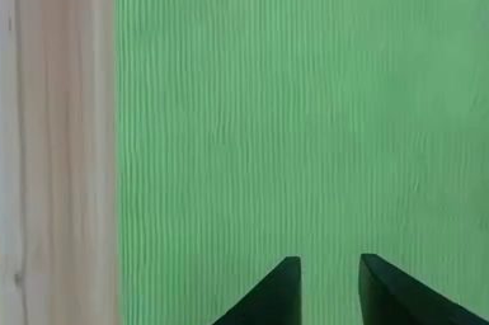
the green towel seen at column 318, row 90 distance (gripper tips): 8.4 centimeters
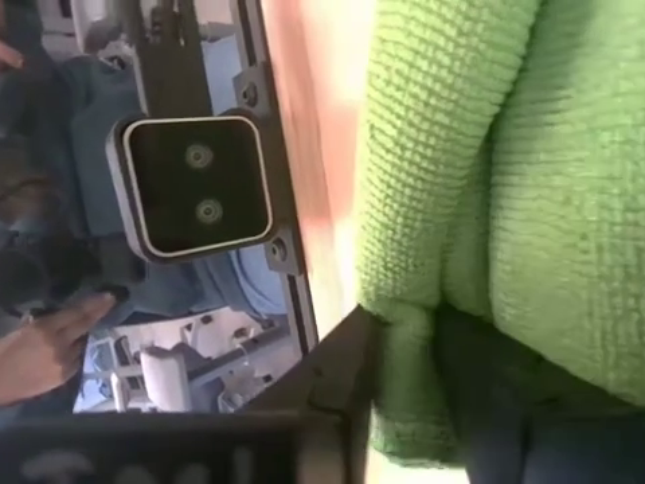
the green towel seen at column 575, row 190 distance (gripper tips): 5.2 centimeters
